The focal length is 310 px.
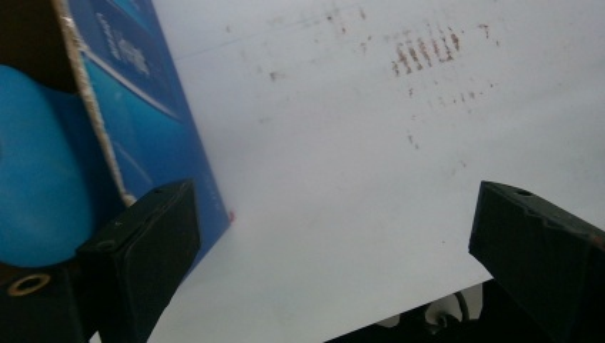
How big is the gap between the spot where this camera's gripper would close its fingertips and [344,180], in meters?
0.186

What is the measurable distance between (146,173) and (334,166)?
0.187 metres

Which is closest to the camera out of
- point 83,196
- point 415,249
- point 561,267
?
point 561,267

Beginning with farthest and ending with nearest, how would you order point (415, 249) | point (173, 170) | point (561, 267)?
point (415, 249), point (173, 170), point (561, 267)

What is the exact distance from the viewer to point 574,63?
1.022ft

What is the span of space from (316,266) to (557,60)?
0.318m

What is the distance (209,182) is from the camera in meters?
0.264

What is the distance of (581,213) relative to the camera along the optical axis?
0.319 metres

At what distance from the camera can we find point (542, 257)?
69 millimetres

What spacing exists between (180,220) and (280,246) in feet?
0.717

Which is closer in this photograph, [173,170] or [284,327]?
[173,170]

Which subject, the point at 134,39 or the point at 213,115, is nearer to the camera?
the point at 134,39

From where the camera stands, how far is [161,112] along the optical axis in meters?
0.197

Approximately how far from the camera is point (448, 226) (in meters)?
0.308

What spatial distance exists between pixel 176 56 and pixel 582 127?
40.8 cm

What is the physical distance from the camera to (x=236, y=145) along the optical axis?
28.7cm

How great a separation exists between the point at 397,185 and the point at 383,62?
4.67 inches

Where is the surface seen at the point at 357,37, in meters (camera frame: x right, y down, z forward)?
(0.052, -0.127, 0.292)

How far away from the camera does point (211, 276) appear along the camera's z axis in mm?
291

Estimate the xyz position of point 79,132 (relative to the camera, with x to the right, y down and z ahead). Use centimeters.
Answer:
(-9.7, -1.7, 13.4)

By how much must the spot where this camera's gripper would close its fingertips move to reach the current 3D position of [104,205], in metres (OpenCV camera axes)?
(-0.094, 0.007, 0.017)

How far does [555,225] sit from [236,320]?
0.289 m

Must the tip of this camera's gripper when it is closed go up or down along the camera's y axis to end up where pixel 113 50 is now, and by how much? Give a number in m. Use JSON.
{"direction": "up", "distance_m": 0.067}

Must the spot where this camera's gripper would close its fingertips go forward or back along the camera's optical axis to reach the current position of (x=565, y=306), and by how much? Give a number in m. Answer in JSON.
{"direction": "back", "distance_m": 0.050}

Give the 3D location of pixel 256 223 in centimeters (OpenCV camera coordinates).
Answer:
(-4.4, 4.9, 29.2)

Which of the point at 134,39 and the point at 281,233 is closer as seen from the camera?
the point at 134,39

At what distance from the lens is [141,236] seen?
66mm
